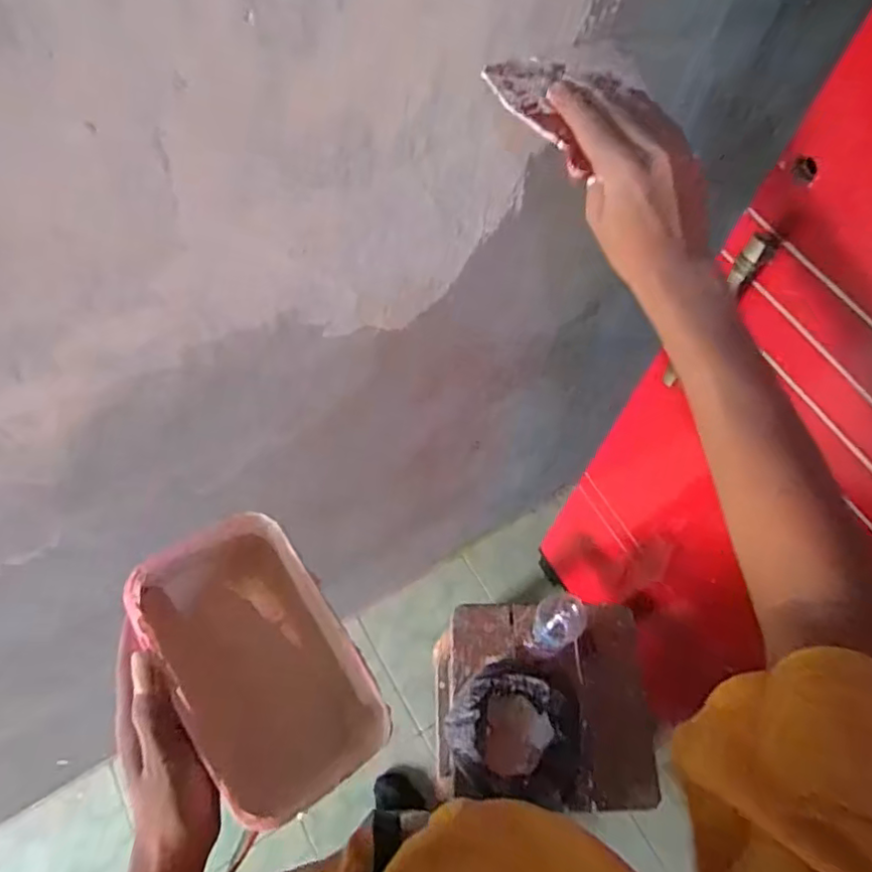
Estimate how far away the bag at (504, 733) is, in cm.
87.4
